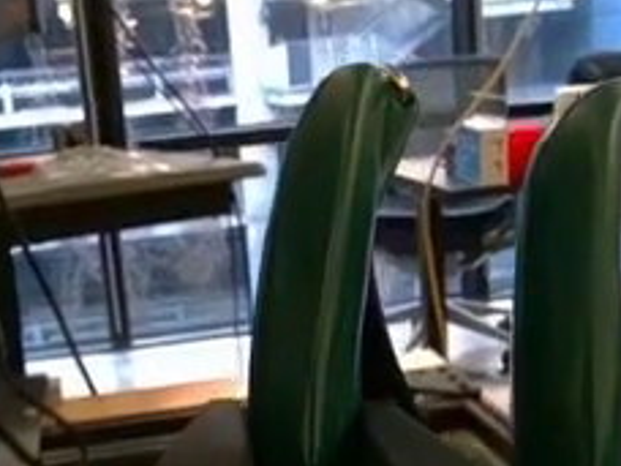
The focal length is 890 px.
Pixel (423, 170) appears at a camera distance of 2.5 m.
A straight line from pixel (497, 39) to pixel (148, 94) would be 1.4 m long.
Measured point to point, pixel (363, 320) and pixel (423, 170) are 2.5 m apart.
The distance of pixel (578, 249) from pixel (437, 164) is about 2.4 m.
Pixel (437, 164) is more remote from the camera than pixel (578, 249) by 2.3 m.
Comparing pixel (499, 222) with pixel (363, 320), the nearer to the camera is pixel (363, 320).
